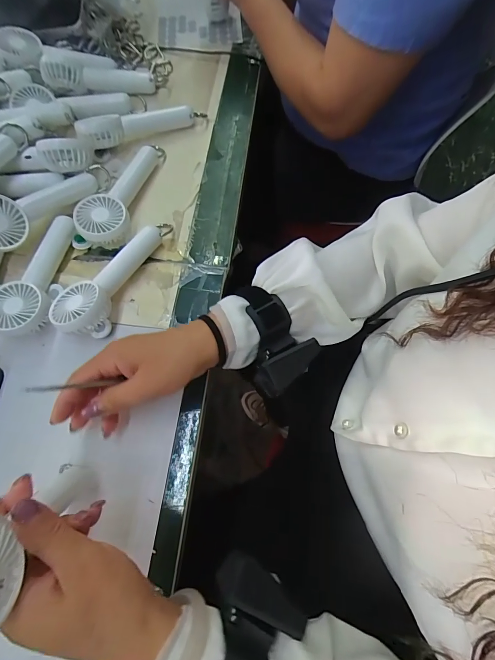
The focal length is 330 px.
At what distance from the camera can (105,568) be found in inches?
8.03

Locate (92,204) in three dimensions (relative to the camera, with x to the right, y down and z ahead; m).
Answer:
(-0.175, -0.142, 0.373)

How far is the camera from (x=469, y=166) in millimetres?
1286

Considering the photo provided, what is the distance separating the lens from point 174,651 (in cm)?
19.7

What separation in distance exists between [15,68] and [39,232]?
23.8 centimetres

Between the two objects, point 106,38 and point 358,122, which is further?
point 106,38

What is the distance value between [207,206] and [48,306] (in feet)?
0.701

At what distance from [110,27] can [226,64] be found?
180mm

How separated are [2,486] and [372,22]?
577 millimetres

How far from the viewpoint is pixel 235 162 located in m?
0.432

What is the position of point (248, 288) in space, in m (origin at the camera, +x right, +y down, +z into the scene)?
(0.001, -0.041, 0.318)

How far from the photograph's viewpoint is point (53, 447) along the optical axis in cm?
32.7

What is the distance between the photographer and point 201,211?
406 millimetres

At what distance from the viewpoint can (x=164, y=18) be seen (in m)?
0.533

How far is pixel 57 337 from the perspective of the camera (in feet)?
1.164

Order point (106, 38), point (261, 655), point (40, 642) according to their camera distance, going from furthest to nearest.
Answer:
point (106, 38) → point (261, 655) → point (40, 642)

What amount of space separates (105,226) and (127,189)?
0.192ft

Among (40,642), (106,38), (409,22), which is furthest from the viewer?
(106,38)

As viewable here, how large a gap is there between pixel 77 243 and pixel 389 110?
1.483 ft

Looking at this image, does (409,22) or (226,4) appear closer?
(409,22)

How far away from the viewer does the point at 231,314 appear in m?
0.289

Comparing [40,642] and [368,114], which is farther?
[368,114]

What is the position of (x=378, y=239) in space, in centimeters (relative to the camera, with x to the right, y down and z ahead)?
(12.4, -8.6, 31.3)
